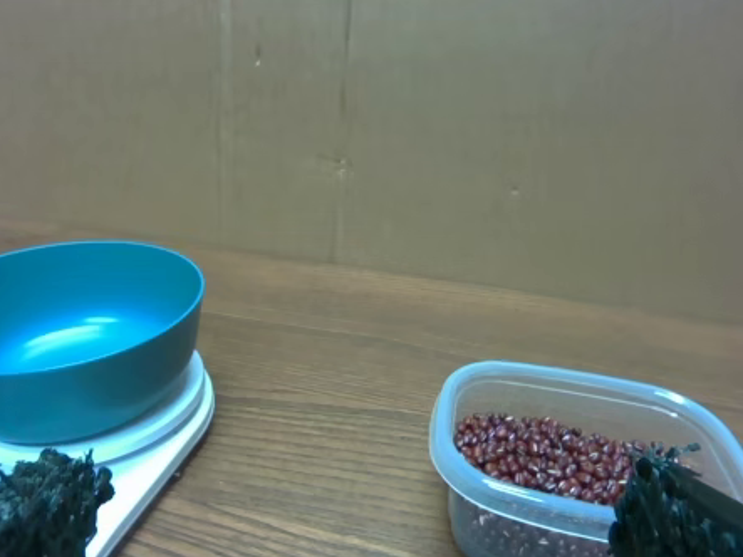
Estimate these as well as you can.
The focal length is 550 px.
- For this image, determine the depth of the bowl at pixel 41,339. Use centimeters. Roughly is fine.
- 38 cm.
- Quick one: lateral offset from the jaws to the bowl at pixel 41,339? Use centimeters. Roughly is fine.
- 23 cm to the left.
